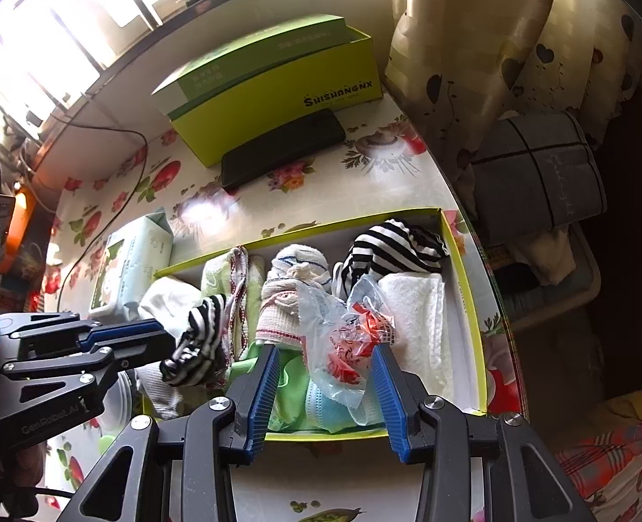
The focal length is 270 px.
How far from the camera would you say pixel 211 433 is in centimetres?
6.2

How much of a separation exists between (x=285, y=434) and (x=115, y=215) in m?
0.496

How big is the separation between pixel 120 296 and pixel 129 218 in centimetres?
24.1

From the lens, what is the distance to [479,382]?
0.139 meters

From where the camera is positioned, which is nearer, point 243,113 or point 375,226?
point 375,226

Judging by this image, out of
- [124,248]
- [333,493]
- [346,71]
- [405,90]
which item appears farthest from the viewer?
[405,90]

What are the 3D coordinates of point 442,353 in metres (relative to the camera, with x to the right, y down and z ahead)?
(0.080, 0.059, 0.159)

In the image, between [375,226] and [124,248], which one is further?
[124,248]

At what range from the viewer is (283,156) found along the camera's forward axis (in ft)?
0.998

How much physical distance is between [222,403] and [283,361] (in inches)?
4.03

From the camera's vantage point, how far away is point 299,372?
175mm

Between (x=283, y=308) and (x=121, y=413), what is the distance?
7.33 inches

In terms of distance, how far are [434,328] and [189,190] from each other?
35.5 cm

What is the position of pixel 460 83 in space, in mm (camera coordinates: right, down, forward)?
(194, -255, 288)

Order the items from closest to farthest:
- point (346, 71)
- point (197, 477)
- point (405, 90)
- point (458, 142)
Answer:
1. point (197, 477)
2. point (346, 71)
3. point (405, 90)
4. point (458, 142)

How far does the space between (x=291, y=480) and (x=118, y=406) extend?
16.8cm

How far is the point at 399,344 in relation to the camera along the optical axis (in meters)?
0.163

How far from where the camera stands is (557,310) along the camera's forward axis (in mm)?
418

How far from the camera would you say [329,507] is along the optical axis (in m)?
0.146

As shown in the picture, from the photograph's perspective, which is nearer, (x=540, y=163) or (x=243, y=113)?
(x=243, y=113)

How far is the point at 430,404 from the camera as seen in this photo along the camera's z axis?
0.074m

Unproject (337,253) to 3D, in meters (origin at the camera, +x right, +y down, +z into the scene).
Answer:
(0.014, -0.006, 0.230)

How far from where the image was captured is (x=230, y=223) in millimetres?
294
